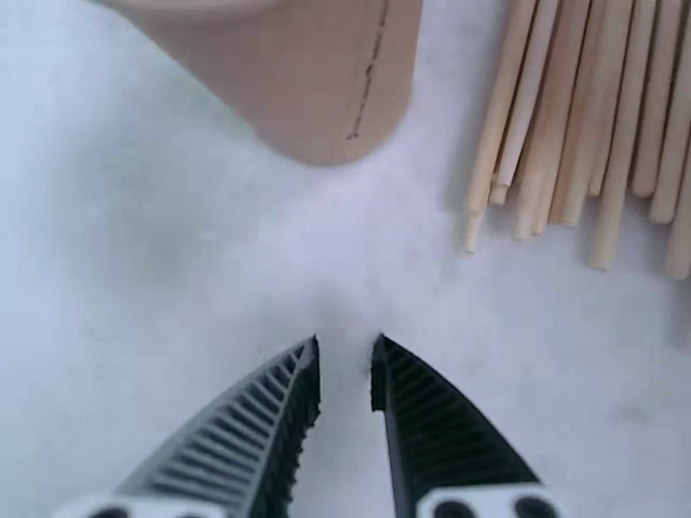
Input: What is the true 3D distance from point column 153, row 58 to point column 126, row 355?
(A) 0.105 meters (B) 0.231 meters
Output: A
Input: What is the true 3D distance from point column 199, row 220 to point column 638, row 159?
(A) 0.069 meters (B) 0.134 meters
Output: B
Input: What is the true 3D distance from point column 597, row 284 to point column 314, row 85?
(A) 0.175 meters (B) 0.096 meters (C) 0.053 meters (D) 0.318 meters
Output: B
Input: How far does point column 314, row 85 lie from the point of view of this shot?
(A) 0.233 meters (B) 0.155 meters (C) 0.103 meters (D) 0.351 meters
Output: C
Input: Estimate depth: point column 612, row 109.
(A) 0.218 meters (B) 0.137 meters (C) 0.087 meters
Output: B
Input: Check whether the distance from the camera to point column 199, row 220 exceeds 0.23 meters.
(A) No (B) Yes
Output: A
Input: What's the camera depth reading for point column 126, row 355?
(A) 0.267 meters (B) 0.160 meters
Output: B
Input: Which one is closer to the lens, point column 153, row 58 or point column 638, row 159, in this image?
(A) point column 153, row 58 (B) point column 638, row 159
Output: B
